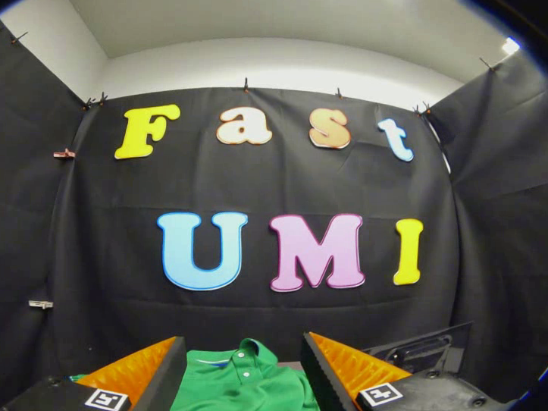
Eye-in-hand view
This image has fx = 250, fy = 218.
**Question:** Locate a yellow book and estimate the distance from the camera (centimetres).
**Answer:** I can't tell, because I don't see any yellow book.

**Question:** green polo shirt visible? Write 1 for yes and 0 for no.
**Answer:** 1

